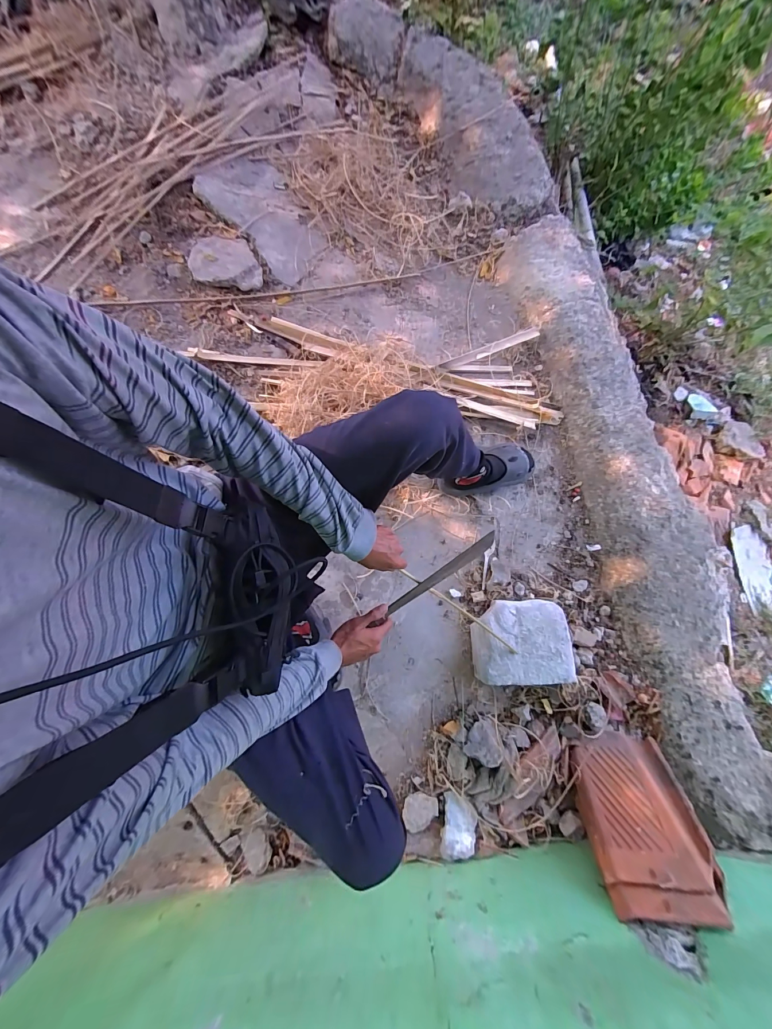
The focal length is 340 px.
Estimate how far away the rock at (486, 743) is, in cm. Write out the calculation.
Edge pixels: (486, 718), (486, 767)
Physical size ≈ 12.2 cm
Apparent size = 767 - 718 = 49 px
Distance from the camera = focal length × physical size / apparent size = 340 × 12.2 / 49 = 84.7 cm
